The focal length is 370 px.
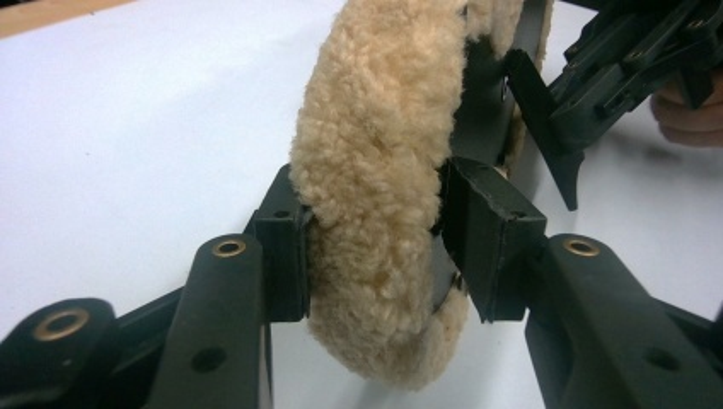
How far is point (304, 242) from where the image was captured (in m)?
0.083

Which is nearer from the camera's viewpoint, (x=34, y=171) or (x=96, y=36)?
(x=34, y=171)

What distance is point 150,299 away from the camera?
0.151m

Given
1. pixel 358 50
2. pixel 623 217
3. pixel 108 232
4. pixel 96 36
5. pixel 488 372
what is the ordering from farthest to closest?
pixel 96 36 > pixel 623 217 > pixel 108 232 > pixel 488 372 > pixel 358 50

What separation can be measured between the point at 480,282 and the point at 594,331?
33 millimetres

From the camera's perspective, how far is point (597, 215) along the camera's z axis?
0.214 metres

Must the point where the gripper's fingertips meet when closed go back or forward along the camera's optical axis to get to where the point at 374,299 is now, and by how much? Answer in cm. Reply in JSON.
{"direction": "back", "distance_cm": 2.0}

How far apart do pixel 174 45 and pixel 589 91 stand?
286mm

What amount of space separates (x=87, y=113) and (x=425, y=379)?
0.795 feet

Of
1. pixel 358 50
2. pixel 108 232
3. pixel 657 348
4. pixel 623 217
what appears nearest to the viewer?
pixel 657 348

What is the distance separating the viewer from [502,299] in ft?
0.268

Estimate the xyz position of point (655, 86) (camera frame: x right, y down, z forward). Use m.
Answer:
(0.141, -0.057, 0.176)

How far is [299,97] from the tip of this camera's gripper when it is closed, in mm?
173

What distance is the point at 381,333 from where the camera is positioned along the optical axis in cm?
8.9

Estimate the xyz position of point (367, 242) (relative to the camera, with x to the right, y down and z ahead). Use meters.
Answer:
(0.001, 0.009, 0.085)

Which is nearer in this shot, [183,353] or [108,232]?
[183,353]

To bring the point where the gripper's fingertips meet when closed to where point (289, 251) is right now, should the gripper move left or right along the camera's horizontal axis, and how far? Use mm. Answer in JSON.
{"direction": "left", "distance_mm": 21}

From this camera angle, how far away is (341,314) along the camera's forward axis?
9.2 cm

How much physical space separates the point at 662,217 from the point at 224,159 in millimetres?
261

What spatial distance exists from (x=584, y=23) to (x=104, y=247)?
518mm

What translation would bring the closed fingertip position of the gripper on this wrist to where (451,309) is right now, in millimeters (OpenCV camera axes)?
(25, 40, 17)

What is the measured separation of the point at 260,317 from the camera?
6.0 cm

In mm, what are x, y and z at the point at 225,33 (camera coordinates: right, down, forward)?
(-114, -145, 310)

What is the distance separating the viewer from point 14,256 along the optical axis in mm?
157

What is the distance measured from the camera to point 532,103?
0.177 metres

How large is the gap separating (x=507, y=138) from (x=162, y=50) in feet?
0.844
